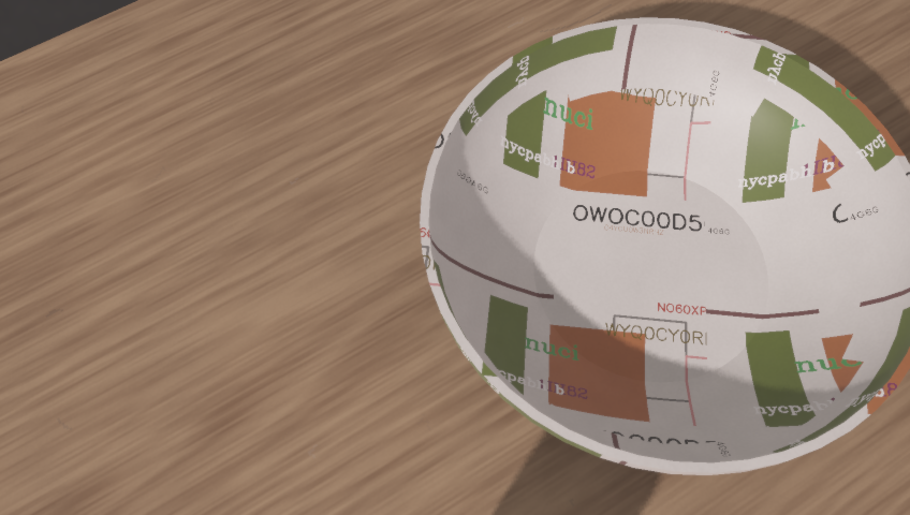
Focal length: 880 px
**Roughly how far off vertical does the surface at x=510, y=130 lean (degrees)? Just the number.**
41

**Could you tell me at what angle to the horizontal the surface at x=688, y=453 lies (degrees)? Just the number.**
52

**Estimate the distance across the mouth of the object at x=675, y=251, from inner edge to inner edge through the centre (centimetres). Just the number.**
13.0

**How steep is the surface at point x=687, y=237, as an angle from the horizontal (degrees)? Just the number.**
0

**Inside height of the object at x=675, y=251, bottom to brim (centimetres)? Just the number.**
3.4

